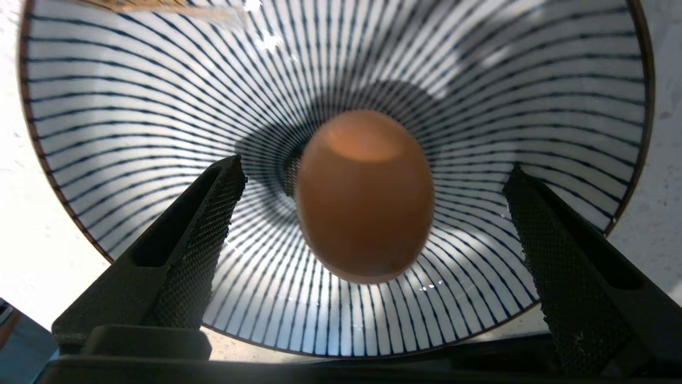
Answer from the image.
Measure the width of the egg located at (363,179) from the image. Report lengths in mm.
41
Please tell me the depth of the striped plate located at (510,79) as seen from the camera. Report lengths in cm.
10.3
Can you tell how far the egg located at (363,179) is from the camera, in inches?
3.6
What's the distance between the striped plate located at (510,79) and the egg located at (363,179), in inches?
2.2
